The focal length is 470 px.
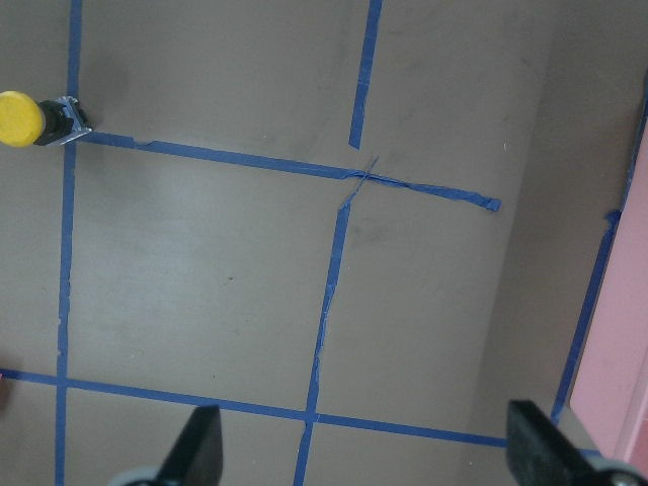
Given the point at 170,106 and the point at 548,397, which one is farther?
the point at 548,397

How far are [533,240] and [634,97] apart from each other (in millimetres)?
143

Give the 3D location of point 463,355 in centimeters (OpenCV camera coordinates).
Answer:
(13.0, 10.4, 44.2)

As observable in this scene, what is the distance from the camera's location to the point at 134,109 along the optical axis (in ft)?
1.305

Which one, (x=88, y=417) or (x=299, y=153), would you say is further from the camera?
(x=88, y=417)

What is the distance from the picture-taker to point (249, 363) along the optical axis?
1.461ft

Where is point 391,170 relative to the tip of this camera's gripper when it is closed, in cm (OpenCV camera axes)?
(4.5, -12.2, 24.6)

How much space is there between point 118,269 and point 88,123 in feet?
0.428

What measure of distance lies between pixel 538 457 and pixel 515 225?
321 millimetres

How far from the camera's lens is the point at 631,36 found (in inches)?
15.01

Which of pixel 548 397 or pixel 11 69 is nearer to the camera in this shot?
pixel 11 69

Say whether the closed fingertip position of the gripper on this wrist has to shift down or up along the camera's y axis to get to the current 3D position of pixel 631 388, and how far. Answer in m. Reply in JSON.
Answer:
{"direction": "down", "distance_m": 0.053}

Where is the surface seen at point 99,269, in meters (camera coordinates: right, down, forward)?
(-0.205, 0.023, 0.428)

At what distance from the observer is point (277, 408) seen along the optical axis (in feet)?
1.490

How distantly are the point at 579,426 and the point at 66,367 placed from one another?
1.638 ft

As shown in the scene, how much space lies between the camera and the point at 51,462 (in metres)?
0.470

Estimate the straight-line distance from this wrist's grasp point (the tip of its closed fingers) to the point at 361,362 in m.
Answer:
0.290

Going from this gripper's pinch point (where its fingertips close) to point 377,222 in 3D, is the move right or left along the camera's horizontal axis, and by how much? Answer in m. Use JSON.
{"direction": "right", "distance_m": 0.034}

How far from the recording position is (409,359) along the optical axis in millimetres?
443

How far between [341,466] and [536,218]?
0.989ft

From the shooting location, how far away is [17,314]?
1.436 feet

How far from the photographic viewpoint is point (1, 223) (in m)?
0.420

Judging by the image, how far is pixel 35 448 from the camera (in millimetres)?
467

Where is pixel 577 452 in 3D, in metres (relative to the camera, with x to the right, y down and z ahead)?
(0.062, 0.051, 0.115)

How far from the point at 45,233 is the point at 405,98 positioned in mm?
339
